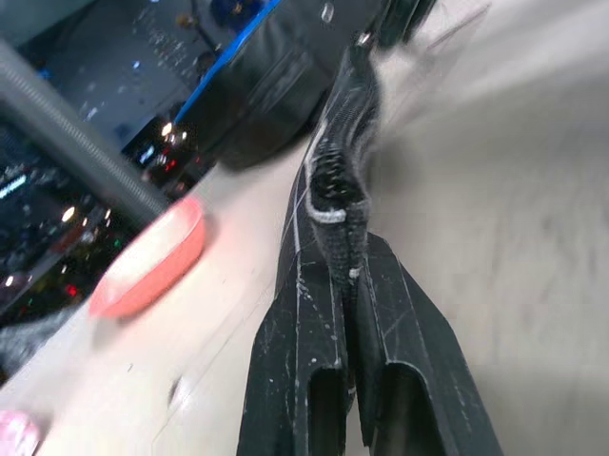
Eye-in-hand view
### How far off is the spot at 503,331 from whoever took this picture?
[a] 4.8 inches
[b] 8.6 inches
a

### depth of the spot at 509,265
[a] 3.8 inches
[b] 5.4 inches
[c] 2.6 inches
b

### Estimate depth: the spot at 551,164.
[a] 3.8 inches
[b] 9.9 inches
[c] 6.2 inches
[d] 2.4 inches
c

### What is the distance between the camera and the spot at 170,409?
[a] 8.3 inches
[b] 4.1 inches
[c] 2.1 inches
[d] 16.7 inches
a

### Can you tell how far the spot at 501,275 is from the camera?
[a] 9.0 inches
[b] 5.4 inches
b

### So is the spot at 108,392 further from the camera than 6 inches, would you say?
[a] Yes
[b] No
a

